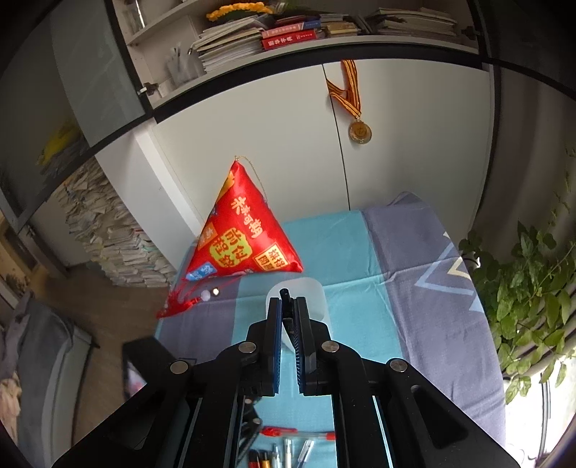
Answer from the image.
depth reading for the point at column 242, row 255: 13.7 inches.
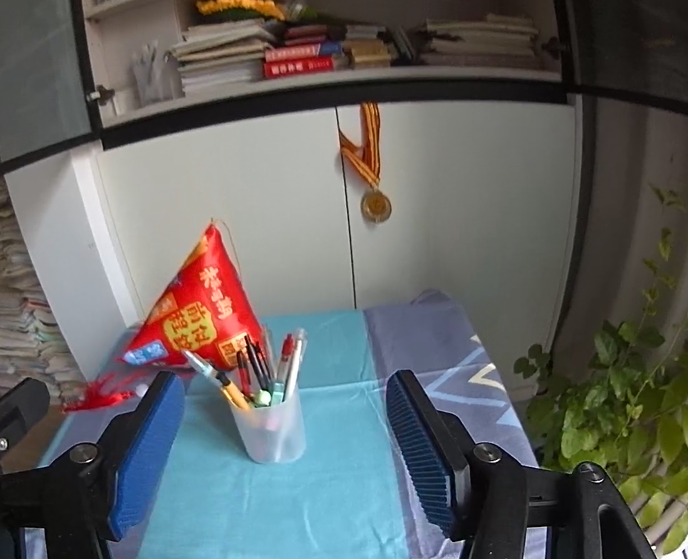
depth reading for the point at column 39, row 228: 26.9 inches.
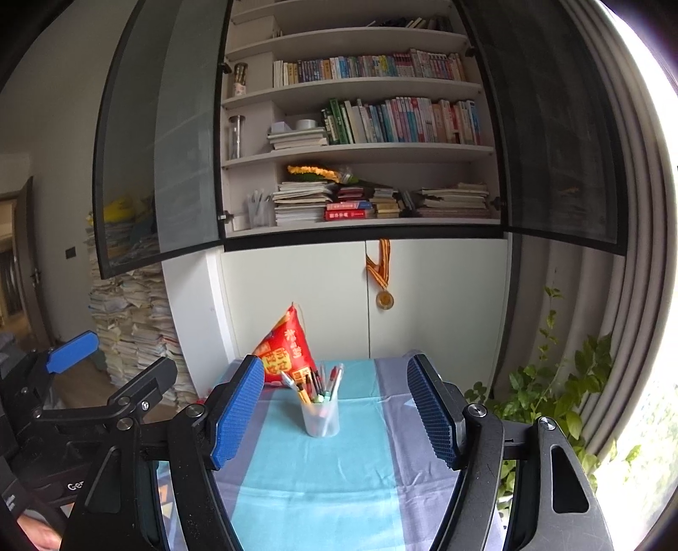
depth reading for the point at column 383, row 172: 41.4 inches.
